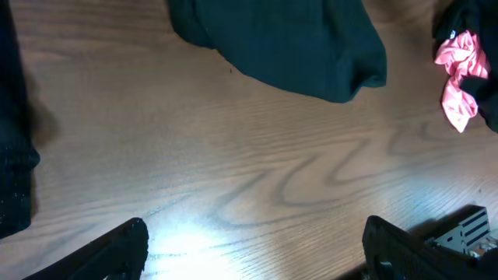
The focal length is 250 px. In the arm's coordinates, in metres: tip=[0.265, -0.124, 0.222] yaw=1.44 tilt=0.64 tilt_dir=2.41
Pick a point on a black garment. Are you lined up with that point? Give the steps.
Black garment: pixel (303, 45)
Spot straight below the gripper: (174, 177)
Gap right in the picture ~ 0.167 m
Gap up in the picture ~ 0.184 m
Picture right, in the arm's axes = (cos(yaw), sin(yaw)) = (cos(1.44), sin(1.44)) = (0.130, 0.991)
Picture up, in the arm's axes = (-sin(yaw), cos(yaw)) = (-0.991, 0.130)
Move = gap right * picture right + gap up * picture up = 0.167 * (0.130, 0.991) + 0.184 * (-0.991, 0.130) = (-0.161, 0.189) m
Goal = tip + move = (0.265, -0.124) + (-0.161, 0.189) = (0.104, 0.065) m
Distance to move = sqrt((-0.161)**2 + 0.189**2) = 0.248 m
Lined up (within 0.02 m)? 0.248 >= 0.02, so no
